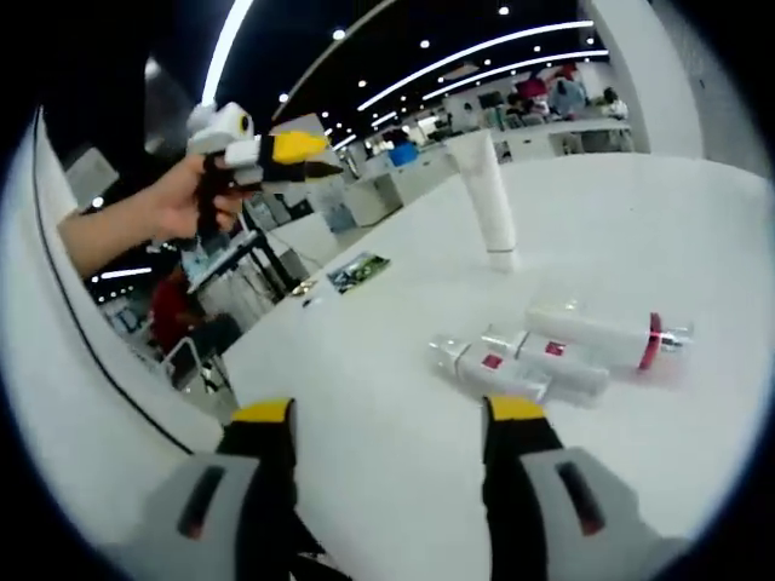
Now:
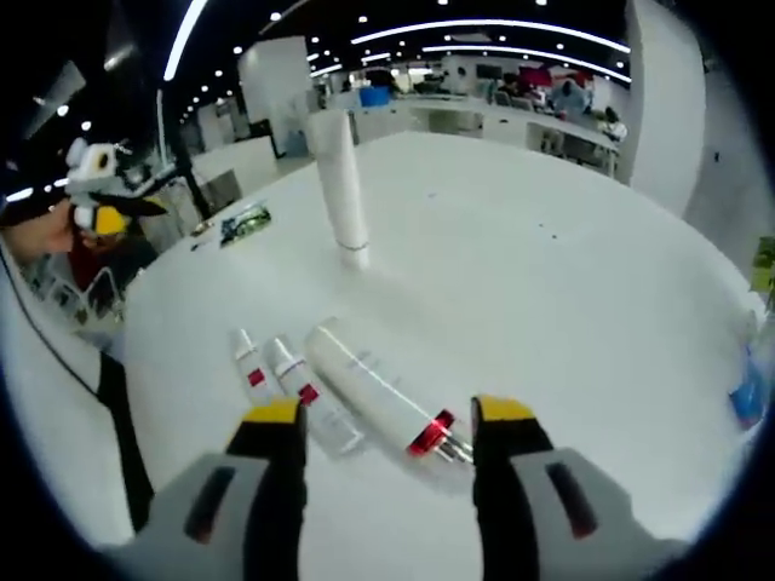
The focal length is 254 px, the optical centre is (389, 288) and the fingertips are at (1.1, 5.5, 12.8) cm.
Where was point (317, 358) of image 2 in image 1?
[544, 322]
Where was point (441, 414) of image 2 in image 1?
[651, 317]
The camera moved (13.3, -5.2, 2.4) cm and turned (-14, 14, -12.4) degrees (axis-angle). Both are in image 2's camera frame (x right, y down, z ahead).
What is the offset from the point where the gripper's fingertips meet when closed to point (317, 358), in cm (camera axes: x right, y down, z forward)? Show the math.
In image 1: (544, 322)
Lens distortion: too large to triangulate
Depth ~ 18.5 cm
Right of the camera ~ -5.5 cm
Down from the camera ~ 5.5 cm
Offset = (right, down, depth) - fingertips = (-5.5, 5.5, 18.5) - (1.1, 5.5, 12.8) = (-6.6, 0.0, 5.7) cm
Would the fingertips close on that exact spot? no
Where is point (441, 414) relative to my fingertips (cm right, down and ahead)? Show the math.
In image 1: (651, 317)
Lens distortion: too large to triangulate
Depth ~ 14.4 cm
Right of the camera ~ 3.3 cm
Down from the camera ~ 8.0 cm
Offset = (right, down, depth) - fingertips = (3.3, 8.0, 14.4) - (1.1, 5.5, 12.8) = (2.2, 2.5, 1.6) cm
Would the fingertips close on that exact spot? no
